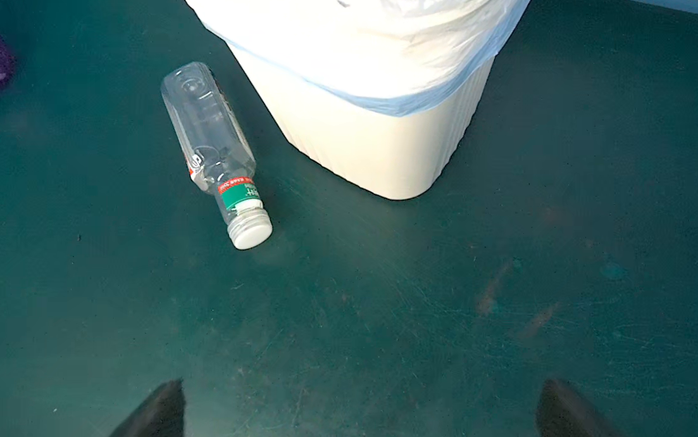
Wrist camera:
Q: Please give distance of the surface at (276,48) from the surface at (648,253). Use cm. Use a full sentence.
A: Measured in 3D, the distance from the surface at (276,48) to the surface at (648,253) is 38.9 cm.
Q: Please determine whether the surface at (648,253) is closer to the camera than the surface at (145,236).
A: Yes.
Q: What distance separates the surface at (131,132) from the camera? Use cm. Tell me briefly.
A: The surface at (131,132) is at a depth of 52.0 cm.
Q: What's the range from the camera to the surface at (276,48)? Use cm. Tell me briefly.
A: The scene depth at the surface at (276,48) is 24.2 cm.
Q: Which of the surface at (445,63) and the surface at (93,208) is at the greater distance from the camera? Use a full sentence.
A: Seen from the camera, of the surface at (445,63) and the surface at (93,208) the further one is the surface at (93,208).
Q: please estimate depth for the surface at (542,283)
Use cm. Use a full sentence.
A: The range from the camera to the surface at (542,283) is 41.4 cm.
